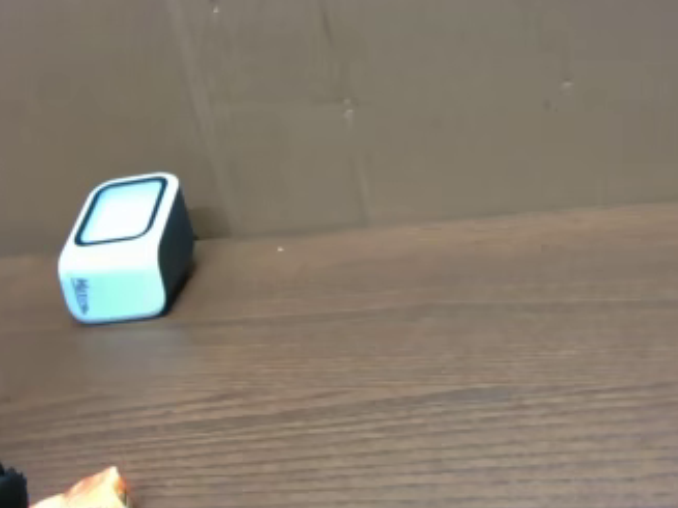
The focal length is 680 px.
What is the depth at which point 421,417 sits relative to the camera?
1.271 ft

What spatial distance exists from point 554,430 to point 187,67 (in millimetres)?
464

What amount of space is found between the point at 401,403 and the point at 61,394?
0.829 feet

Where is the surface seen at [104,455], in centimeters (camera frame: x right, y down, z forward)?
(-14.3, 12.3, 41.8)

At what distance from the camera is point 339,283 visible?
22.07 inches

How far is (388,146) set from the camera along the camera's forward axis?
619 millimetres

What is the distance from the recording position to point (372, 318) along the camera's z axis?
0.497 metres

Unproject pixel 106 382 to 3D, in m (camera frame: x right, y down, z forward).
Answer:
(-0.167, 0.093, 0.493)

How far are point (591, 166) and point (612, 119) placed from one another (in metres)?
0.045

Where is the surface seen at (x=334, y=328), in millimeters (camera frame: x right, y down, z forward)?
(-2, 55, 496)

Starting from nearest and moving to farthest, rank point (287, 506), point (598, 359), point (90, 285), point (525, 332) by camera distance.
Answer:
point (287, 506) → point (598, 359) → point (525, 332) → point (90, 285)

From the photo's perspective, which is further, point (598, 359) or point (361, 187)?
point (361, 187)

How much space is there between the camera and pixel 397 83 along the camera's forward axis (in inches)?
23.24

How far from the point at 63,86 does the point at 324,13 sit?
285mm

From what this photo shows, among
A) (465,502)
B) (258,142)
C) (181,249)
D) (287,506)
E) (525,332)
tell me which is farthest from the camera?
(258,142)

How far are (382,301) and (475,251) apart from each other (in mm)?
100

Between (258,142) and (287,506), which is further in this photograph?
(258,142)

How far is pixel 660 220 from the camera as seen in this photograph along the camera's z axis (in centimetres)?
54.4

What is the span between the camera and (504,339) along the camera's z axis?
1.445ft

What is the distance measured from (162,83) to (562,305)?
424 mm

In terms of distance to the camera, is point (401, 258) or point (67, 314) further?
point (67, 314)

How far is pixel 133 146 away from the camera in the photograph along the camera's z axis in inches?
27.22

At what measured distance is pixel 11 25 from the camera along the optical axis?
666 mm
